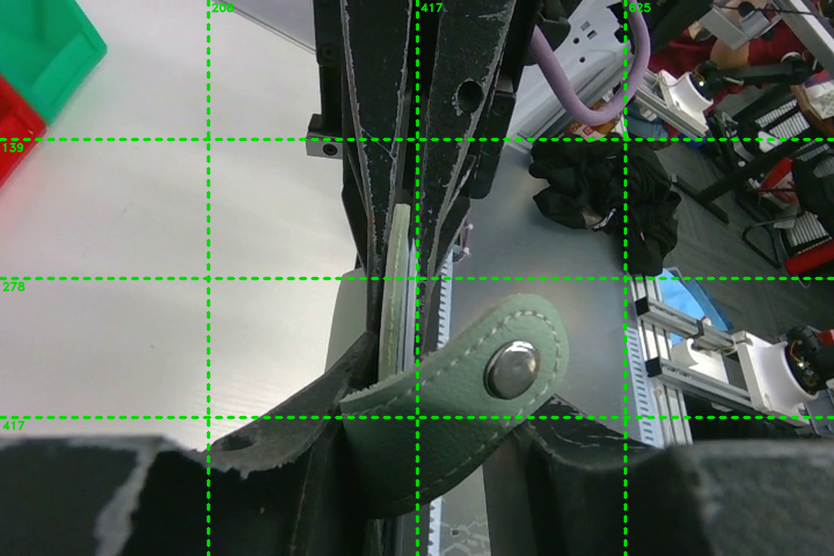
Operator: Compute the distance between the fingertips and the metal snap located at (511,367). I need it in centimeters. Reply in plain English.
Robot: From the end effector fingertips to the metal snap located at (511,367) it is 6.5 cm.
